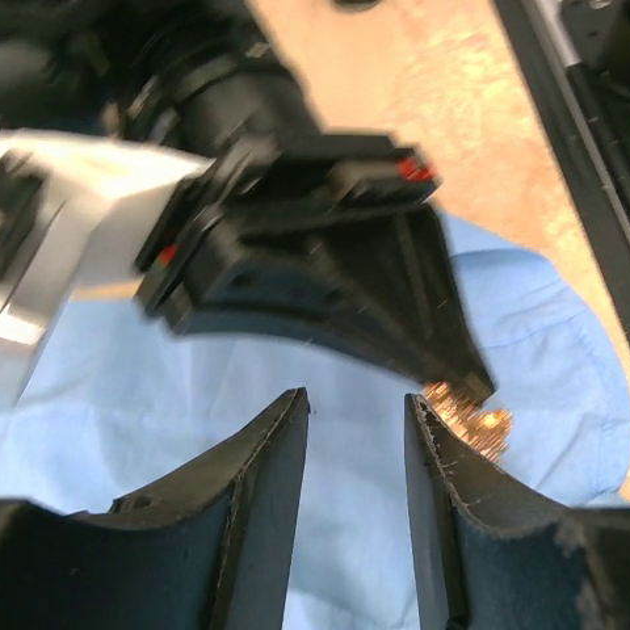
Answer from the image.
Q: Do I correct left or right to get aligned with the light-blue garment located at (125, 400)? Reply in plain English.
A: I'm going with left.
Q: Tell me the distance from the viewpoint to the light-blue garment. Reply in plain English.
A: Maybe 13.4 inches.
